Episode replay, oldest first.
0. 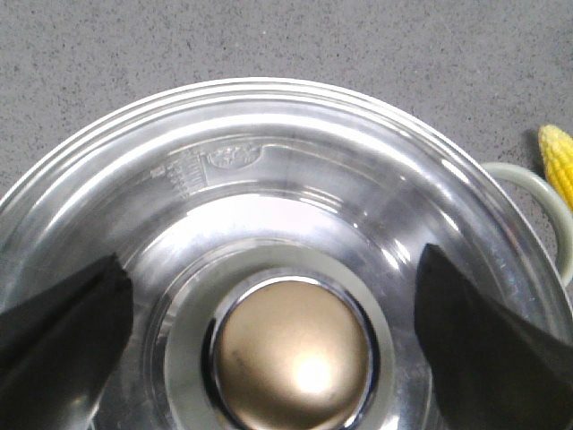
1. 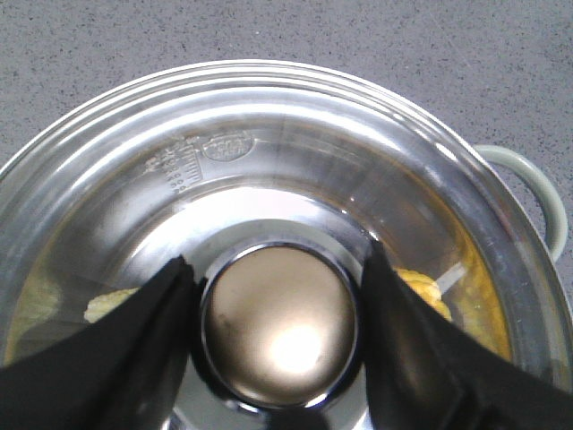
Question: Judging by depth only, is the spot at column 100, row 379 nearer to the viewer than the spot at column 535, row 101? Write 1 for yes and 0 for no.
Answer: 1

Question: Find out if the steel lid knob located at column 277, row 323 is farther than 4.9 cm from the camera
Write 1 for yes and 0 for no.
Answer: 1

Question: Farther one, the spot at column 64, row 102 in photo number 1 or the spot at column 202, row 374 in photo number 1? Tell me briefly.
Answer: the spot at column 64, row 102 in photo number 1

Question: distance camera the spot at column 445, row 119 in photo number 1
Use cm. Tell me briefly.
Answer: The camera is 37.6 cm from the spot at column 445, row 119 in photo number 1.

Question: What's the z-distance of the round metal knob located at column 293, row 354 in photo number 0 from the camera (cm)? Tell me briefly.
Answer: It's roughly 11.0 cm from the lens.

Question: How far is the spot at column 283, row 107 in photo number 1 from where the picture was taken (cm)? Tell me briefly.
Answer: The depth is 20.3 cm.

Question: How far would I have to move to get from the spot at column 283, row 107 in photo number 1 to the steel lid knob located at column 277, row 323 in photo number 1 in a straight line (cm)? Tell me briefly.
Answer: Close to 12.1 cm.

